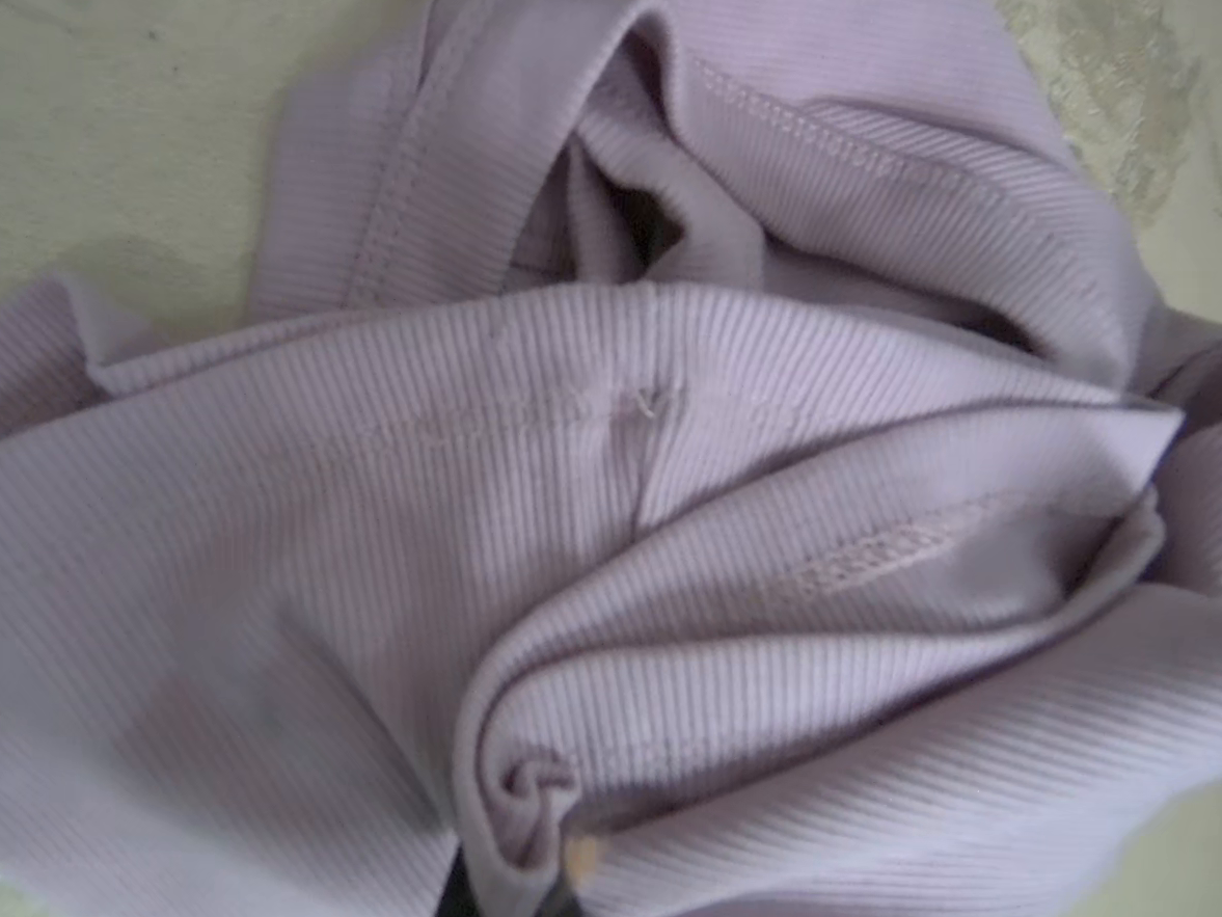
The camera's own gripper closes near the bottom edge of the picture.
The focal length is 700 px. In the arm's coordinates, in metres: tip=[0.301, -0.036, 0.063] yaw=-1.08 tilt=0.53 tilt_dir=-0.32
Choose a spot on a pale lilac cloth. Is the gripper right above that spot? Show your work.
Pale lilac cloth: pixel (716, 502)
Going straight down, the gripper lands at: (407, 721)
Offset right in the picture: about 0.030 m
Offset up in the picture: about 0.048 m
Picture right, in the arm's axes = (cos(yaw), sin(yaw)) = (cos(-1.08), sin(-1.08)) = (0.471, -0.882)
Picture up, in the arm's axes = (-sin(yaw), cos(yaw)) = (0.882, 0.471)
Move = offset right * picture right + offset up * picture up = 0.030 * (0.471, -0.882) + 0.048 * (0.882, 0.471) = (0.056, -0.004) m
Target = tip + move = (0.301, -0.036) + (0.056, -0.004) = (0.357, -0.040) m
Distance to move = sqrt(0.056^2 + (-0.004)^2) = 0.056 m
Lined up (within 0.02 m)? 0.056 >= 0.02, so no
